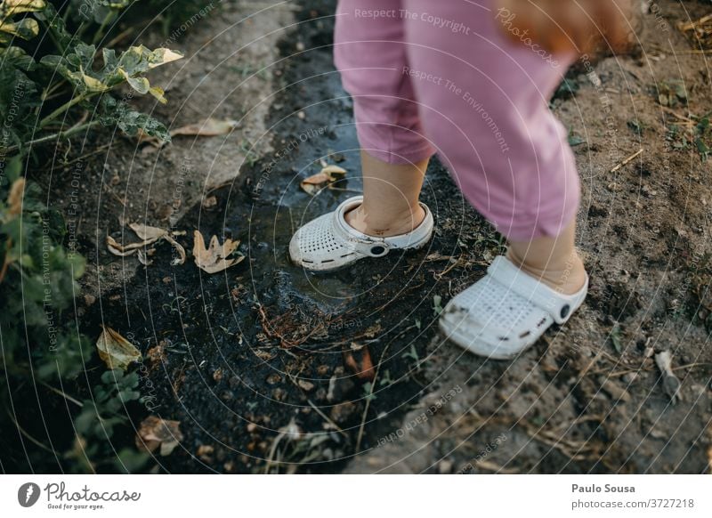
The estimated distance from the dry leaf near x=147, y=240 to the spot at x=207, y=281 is 9.4 centimeters.
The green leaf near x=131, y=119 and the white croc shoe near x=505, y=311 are 41.8 centimeters apart.
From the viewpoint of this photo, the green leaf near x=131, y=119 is 82.8 centimeters away.
